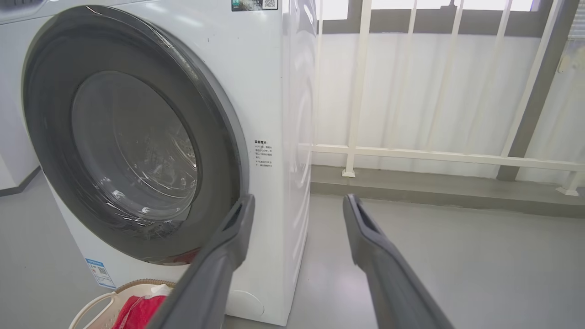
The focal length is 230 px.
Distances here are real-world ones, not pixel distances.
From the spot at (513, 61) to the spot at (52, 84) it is 173.5cm.
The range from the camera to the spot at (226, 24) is 31.6cm.
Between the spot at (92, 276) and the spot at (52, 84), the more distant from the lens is the spot at (92, 276).
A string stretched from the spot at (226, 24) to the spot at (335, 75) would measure 103.1cm.
